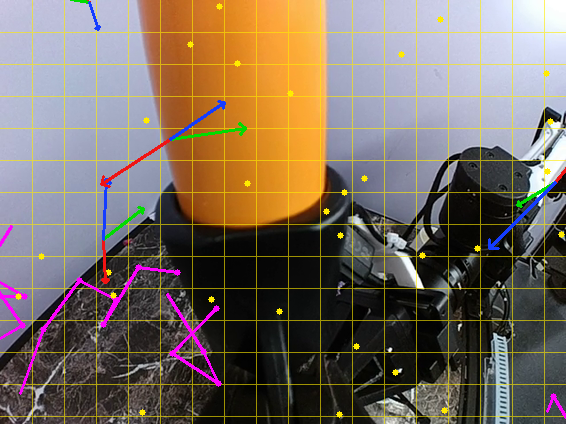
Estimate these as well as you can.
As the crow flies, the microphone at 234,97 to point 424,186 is 829 mm.
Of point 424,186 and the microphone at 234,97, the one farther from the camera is point 424,186.
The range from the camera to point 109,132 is 471 mm.
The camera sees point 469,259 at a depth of 204 mm.
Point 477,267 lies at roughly 208 mm from the camera.
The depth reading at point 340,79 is 701 mm.
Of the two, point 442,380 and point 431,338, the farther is point 442,380.
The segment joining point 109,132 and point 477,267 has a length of 561 mm.
